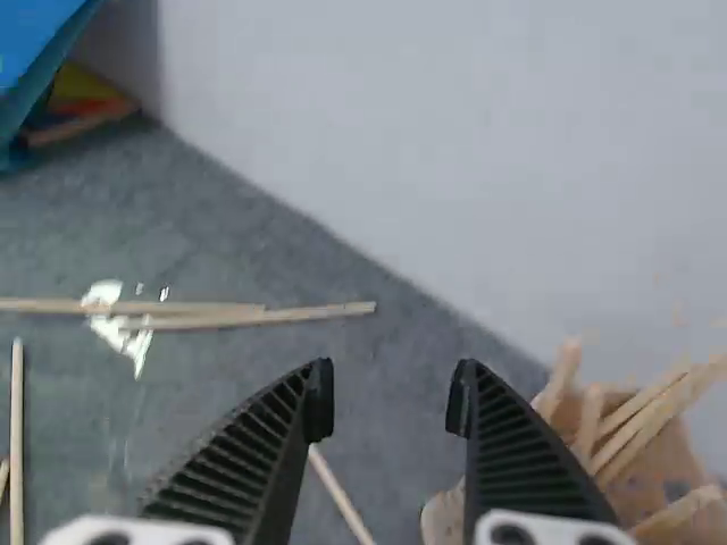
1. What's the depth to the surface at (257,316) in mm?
Roughly 400 mm.
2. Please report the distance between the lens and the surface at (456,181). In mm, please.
Roughly 362 mm.
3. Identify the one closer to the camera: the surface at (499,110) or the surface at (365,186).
The surface at (499,110).
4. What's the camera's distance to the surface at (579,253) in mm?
Roughly 340 mm.
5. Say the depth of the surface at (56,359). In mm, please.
Roughly 348 mm.
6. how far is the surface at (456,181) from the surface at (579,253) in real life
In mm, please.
Roughly 95 mm.
